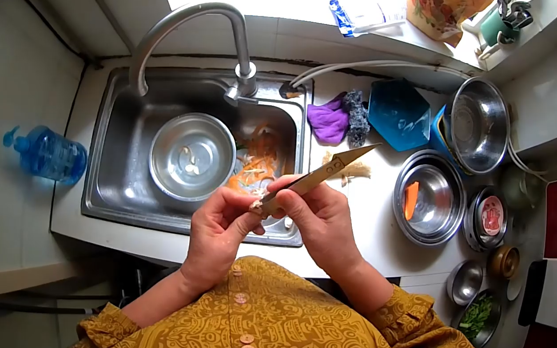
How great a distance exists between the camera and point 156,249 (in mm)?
623

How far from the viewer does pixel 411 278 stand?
638mm

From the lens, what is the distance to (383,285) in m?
0.294

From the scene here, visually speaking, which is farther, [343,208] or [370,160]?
[370,160]

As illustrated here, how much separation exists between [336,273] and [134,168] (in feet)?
2.426

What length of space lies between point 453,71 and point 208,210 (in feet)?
2.393

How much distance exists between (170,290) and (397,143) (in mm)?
612

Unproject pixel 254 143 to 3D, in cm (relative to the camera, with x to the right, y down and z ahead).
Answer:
(-7.2, -9.2, 82.8)

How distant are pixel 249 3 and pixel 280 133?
1.302 ft

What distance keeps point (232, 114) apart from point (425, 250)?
0.706m

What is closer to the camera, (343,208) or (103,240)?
(343,208)

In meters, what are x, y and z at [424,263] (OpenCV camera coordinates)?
(0.428, 0.262, 0.680)

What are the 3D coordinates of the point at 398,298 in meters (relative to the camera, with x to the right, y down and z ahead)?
(0.155, 0.159, 0.299)

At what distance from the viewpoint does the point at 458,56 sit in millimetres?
562

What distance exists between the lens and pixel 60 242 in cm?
60.2

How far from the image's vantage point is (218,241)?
291 millimetres

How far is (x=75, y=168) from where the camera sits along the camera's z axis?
59.2cm

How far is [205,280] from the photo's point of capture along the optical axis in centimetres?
28.4

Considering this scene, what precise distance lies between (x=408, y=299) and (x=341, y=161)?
0.702 feet

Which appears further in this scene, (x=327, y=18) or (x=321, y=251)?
(x=327, y=18)

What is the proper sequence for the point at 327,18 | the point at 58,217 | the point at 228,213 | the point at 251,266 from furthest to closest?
the point at 58,217, the point at 327,18, the point at 251,266, the point at 228,213

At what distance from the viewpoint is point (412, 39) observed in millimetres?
551

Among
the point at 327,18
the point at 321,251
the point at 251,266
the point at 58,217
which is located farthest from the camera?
the point at 58,217
